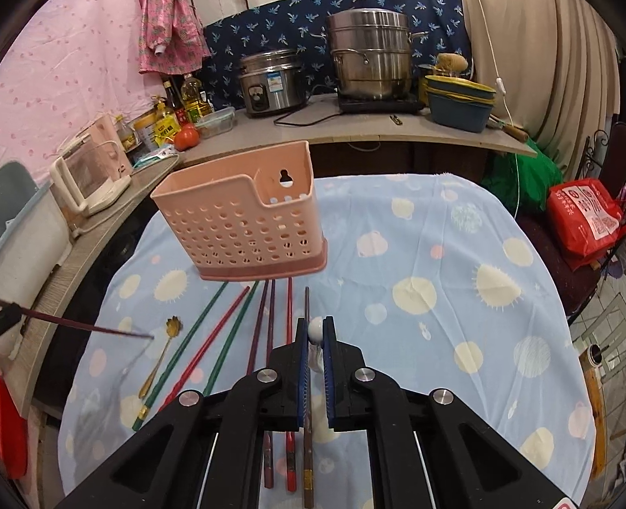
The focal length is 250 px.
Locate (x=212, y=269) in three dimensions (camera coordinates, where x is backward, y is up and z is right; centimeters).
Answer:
(-32.8, -2.0, -13.8)

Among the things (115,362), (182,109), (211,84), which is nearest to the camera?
(115,362)

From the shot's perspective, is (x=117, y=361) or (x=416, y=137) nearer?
(x=117, y=361)

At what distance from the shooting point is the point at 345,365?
0.078 meters

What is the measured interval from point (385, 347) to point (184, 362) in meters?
0.228

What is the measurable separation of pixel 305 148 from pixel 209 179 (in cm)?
13.0

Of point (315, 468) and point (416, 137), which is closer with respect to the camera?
point (315, 468)

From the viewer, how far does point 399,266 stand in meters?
0.296

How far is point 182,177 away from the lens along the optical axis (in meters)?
0.287

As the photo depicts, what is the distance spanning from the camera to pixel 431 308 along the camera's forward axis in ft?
0.809

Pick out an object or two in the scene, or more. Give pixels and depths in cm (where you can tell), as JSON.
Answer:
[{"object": "gold spoon", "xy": [173, 328], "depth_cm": 28.3}, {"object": "white ceramic spoon", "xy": [315, 329], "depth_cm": 12.1}, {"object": "red bag", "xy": [587, 218]}, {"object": "pink perforated utensil holder", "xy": [241, 231], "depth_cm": 27.1}, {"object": "chopstick", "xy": [82, 327]}]

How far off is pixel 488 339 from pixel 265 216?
26.8cm

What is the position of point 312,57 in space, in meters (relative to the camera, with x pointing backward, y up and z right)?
(-0.878, 0.886, -0.005)

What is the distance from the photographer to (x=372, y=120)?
2.149ft

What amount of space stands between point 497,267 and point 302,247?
0.248m

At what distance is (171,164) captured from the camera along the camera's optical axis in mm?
597

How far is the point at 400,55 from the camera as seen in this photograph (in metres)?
0.563

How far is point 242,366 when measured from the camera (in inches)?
9.48
